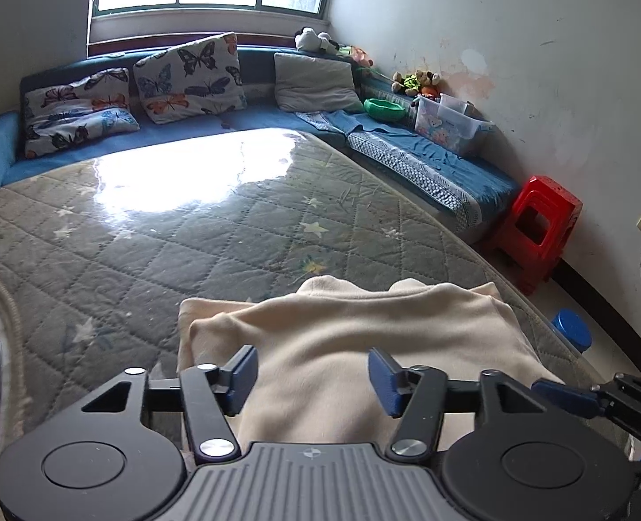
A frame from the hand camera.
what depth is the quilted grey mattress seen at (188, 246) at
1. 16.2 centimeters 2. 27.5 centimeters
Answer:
2
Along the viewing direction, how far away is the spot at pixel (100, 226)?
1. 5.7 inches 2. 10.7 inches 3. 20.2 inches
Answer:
2
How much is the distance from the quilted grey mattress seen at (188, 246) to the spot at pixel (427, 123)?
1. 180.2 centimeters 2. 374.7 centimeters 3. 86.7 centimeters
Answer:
1
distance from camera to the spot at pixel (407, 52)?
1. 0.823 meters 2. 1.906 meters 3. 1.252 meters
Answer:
2
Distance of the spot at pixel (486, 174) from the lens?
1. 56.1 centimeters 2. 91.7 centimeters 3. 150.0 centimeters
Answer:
3
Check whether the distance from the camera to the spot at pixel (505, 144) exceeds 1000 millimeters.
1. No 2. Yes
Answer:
2
